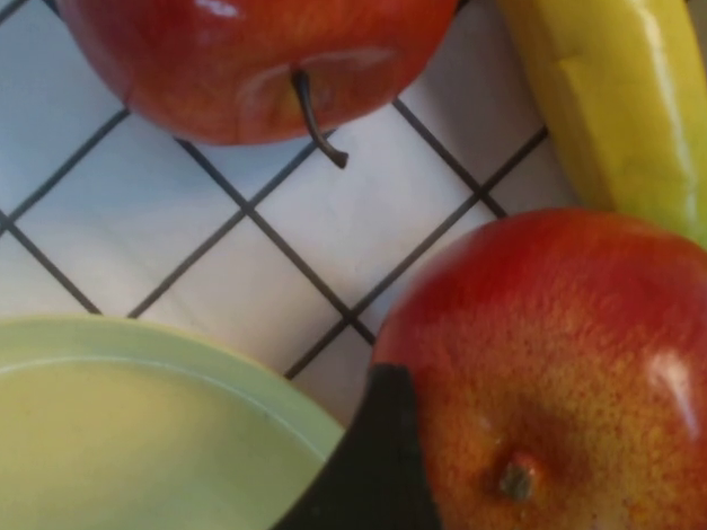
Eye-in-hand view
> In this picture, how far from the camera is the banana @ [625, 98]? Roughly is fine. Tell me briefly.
I'd estimate 0.14 m.
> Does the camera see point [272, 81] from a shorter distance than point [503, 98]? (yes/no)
Yes.
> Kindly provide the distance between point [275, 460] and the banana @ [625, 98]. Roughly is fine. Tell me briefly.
Approximately 0.12 m.
